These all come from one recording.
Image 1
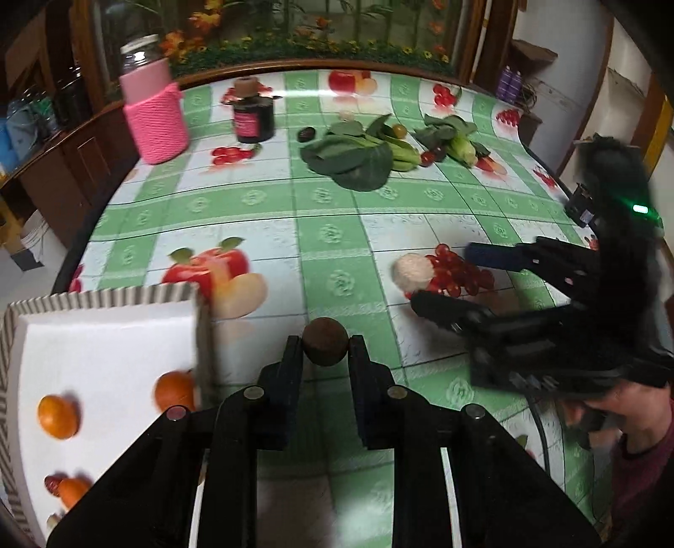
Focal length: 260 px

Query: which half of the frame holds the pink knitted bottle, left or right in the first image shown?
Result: Left
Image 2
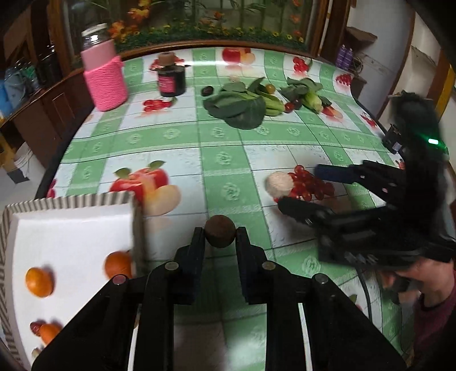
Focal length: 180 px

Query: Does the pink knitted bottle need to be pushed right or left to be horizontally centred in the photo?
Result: Right
